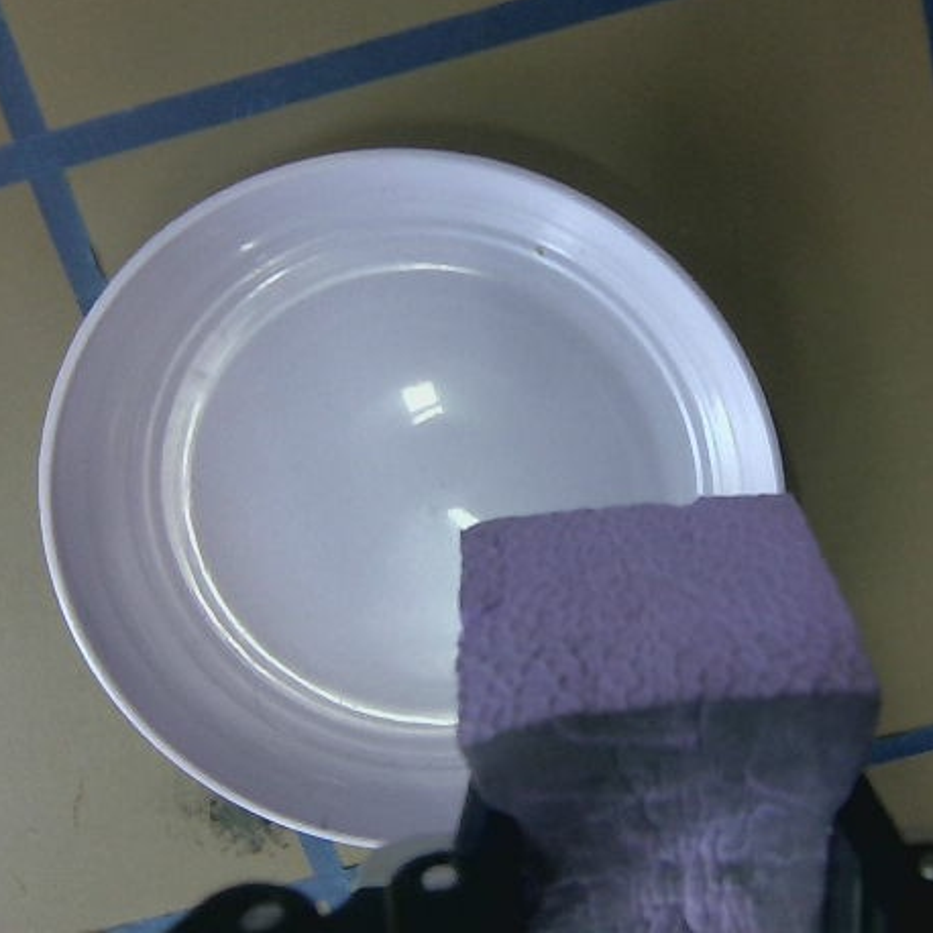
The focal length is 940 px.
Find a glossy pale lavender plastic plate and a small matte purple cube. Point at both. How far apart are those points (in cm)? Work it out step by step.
Glossy pale lavender plastic plate: pixel (235, 567), depth ≈ 27.6 cm
Small matte purple cube: pixel (656, 689), depth ≈ 12.0 cm
Difference in the image plane ≈ 11.2 cm
Depth difference = 27.6 - 12.0 = 15.6 cm
Straight-line distance = sqrt(difference in the image plane^2 + depth difference^2) = sqrt(11.2^2 + 15.6^2) = 19.2 cm
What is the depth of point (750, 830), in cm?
12.2
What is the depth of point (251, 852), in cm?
30.8
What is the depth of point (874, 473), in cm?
28.0
